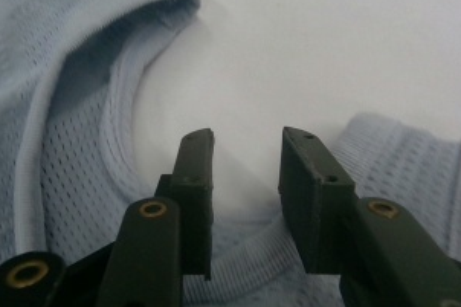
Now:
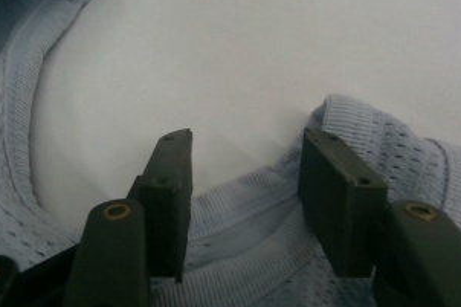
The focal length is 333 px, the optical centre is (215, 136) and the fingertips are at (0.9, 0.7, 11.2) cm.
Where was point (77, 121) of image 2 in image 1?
[169, 123]
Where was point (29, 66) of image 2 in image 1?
[134, 75]
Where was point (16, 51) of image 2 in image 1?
[127, 61]
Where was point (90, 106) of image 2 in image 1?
[181, 112]
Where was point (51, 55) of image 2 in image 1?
[150, 68]
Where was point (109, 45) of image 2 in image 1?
[199, 65]
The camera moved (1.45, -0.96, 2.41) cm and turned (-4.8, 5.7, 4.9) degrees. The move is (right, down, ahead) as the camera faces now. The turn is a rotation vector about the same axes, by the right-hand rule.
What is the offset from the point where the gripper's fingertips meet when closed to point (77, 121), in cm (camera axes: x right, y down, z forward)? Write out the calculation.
In image 1: (169, 123)
Lens distortion: small
Without the rotation = (169, 123) rotated by (4.8, -5.7, -4.9) degrees = (132, 100)
Shift in x = 132 − 77 = 55 px
Pixels from centre = 132 − 215 = -83 px
Depth = (focal length × move right − pixels from centre × move ahead) / shift = (333 × 1.45 − (-83) × 2.41) / 55 = (482.85 − (-200.03)) / 55 = 682.88 / 55 = 12.4 cm
Right of the camera = (x − centre x) × depth / focal length = (77 − 215) × 12.4 / 333 = -5.1 cm
Down from the camera = (y − centre y) × depth / focal length = (121 − 136) × 12.4 / 333 = -0.6 cm
Offset = (right, down, depth) − fingertips = (-5.1, -0.6, 12.4) − (0.9, 0.7, 11.2) = (-6.0, -1.3, 1.2) cm
Between the fingers? no
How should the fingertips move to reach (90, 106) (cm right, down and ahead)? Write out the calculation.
In image 1: (181, 112)
Lens distortion: small
Without the rotation = (181, 112) rotated by (4.8, -5.7, -4.9) degrees = (143, 88)
Shift in x = 143 − 90 = 53 px
Pixels from centre = 143 − 215 = -72 px
Depth = (focal length × move right − pixels from centre × move ahead) / shift = (333 × 1.45 − (-72) × 2.41) / 53 = (482.85 − (-173.52)) / 53 = 656.37 / 53 = 12.4 cm
Right of the camera = (x − centre x) × depth / focal length = (90 − 215) × 12.4 / 333 = -4.7 cm
Down from the camera = (y − centre y) × depth / focal length = (106 − 136) × 12.4 / 333 = -1.1 cm
Offset = (right, down, depth) − fingertips = (-4.7, -1.1, 12.4) − (0.9, 0.7, 11.2) = (-5.6, -1.8, 1.2) cm
Between the fingers? no
